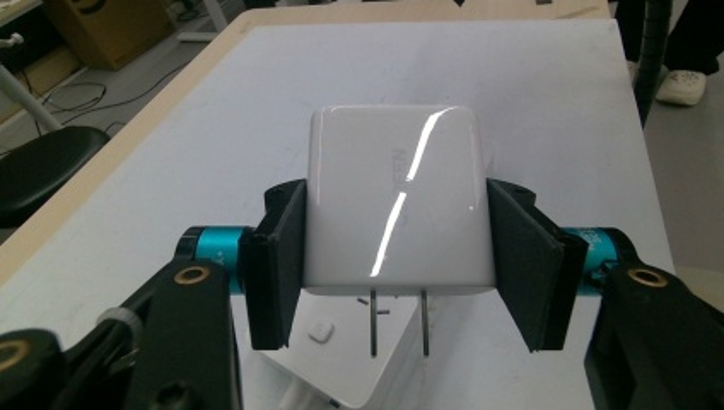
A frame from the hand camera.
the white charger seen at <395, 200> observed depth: 3.6 in
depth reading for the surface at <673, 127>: 44.4 in
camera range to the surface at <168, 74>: 80.2 in
